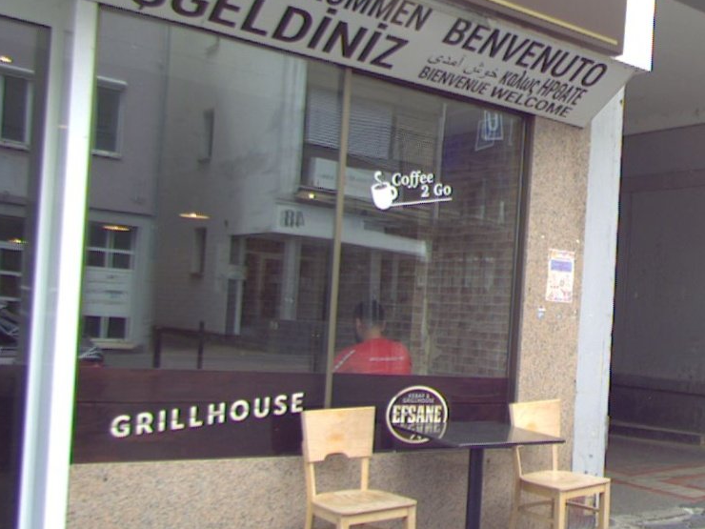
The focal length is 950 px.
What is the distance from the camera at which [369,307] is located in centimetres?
564

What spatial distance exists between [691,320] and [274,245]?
4.41m

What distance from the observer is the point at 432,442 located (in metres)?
4.81

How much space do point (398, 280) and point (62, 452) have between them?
104 inches

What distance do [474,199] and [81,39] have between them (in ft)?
8.33

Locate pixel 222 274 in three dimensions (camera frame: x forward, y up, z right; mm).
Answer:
(8959, -104, -1126)

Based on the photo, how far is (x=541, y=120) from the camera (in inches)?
214

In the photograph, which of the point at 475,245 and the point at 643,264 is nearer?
the point at 475,245

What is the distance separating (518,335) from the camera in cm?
538

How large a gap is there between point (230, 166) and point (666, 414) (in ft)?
16.5

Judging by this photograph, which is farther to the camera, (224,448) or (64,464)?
(224,448)

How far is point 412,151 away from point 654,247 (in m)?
4.70

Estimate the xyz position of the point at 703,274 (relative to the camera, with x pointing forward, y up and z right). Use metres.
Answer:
(9.34, -0.09, 3.62)

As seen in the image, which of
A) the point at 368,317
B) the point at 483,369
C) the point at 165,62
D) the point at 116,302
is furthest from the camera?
the point at 116,302

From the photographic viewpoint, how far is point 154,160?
32.3ft

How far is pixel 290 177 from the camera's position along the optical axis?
7792 mm

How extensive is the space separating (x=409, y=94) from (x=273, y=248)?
2.89 metres

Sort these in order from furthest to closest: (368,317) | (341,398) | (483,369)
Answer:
(368,317) → (483,369) → (341,398)

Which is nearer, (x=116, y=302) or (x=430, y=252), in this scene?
(x=430, y=252)

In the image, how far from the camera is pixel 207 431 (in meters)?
4.44

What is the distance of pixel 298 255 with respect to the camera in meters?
7.59

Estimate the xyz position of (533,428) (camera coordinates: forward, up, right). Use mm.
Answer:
(5187, -883, 1007)

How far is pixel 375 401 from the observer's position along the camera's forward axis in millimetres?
4680
